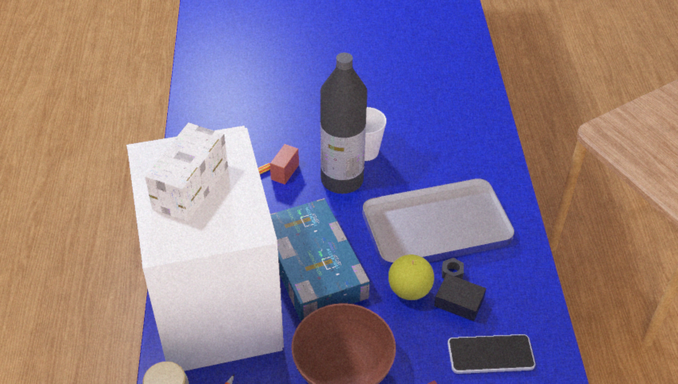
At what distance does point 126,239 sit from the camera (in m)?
2.570

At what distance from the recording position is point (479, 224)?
172.1 cm

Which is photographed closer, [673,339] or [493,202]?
[493,202]

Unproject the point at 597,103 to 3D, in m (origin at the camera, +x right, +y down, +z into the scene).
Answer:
(0.881, -0.301, 3.001)

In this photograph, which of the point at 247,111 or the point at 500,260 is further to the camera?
the point at 247,111

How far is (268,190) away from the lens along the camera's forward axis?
1.781 metres

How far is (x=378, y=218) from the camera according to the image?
173.0 cm

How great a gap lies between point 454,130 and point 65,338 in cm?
118.5

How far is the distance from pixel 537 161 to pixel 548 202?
0.176 metres

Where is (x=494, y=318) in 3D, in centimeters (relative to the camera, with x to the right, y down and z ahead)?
(27.8, 22.6, 157.4)

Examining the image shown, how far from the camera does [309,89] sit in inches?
78.58

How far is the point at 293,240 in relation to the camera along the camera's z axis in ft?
5.329

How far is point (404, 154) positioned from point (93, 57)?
5.526 ft

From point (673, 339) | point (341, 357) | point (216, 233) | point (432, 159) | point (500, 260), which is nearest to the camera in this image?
point (216, 233)

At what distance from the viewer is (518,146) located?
6.152 feet

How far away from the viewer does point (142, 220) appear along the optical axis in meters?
1.341

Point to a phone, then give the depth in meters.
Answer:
(491, 354), 1.514 meters

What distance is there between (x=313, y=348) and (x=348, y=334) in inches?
2.66
